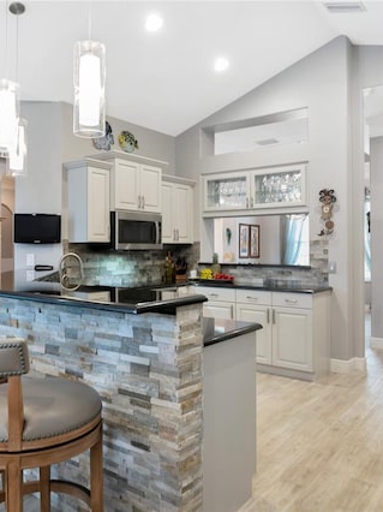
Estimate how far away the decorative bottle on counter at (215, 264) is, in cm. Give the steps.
Edge pixels: (213, 252), (216, 275)
Physical size: about 30.7 cm
Apparent size = sqrt((216 - 213)^2 + (275 - 252)^2) = 23 px
Focal length: about 430 px
Distance = focal length * physical size / apparent size = 430 * 30.7 / 23 = 574.0 cm
